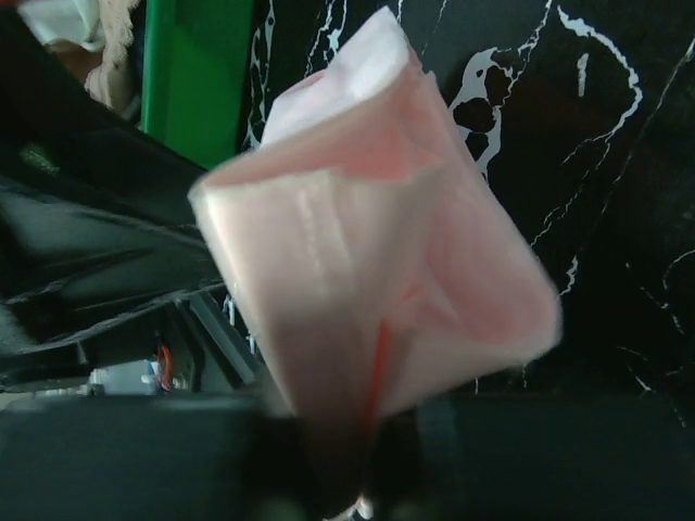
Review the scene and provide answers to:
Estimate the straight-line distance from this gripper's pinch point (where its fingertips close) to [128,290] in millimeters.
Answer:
87

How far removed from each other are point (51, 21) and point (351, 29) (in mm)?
234

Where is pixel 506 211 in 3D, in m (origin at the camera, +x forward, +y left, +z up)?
(0.138, -0.050, 0.018)

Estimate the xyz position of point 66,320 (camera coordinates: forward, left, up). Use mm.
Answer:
(160, 108, -21)

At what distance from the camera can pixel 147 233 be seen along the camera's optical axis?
0.153 metres

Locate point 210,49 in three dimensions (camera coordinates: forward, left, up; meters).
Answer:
(0.242, 0.081, 0.124)

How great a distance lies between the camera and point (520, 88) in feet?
0.432

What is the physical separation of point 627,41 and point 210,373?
33.5 cm

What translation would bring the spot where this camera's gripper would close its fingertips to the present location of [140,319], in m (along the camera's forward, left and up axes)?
(0.246, 0.196, -0.032)

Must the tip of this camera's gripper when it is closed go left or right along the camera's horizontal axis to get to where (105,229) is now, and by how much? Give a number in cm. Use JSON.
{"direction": "left", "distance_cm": 8.4}

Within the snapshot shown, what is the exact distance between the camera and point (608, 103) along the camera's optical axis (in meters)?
0.113

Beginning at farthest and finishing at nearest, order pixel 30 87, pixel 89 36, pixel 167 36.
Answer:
pixel 89 36
pixel 167 36
pixel 30 87

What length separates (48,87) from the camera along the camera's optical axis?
0.546 ft

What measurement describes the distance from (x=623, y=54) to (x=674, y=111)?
2.0 centimetres

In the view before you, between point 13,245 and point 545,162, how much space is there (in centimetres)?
17.5

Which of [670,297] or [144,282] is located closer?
[670,297]

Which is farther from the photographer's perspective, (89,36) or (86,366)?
(86,366)

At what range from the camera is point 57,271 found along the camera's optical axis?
0.490ft

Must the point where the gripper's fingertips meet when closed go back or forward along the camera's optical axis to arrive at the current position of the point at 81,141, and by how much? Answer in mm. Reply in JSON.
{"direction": "forward", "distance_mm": 29}

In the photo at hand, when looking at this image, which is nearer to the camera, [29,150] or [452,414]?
[452,414]

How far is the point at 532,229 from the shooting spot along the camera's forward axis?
0.432 feet

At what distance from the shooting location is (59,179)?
0.138 m

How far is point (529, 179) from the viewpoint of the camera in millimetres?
131

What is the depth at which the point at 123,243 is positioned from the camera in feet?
0.499

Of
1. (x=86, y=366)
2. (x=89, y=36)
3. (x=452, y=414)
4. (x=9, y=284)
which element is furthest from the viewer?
(x=86, y=366)

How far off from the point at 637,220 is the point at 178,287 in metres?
0.157

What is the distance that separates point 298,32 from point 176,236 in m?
0.134
